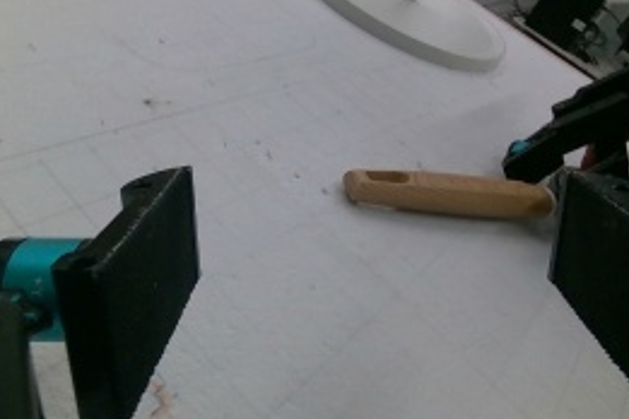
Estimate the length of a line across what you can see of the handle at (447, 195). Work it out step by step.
Real size: about 2.0 cm
Endpoints: (446, 216), (449, 175)
Size in the image = sqrt((449 - 446)^2 + (216 - 175)^2) = 41 px
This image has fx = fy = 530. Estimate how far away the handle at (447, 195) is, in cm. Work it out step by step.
Distance from the camera = focal length * real size / size in the image = 530 * 2.0 / 41 = 25.9 cm
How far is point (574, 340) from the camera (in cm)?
23.3
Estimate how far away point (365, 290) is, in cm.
20.6
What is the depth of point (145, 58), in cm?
26.3
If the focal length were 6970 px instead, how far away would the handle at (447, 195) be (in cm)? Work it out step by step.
Distance from the camera = focal length * real size / size in the image = 6970 * 2.0 / 41 = 340.0 cm
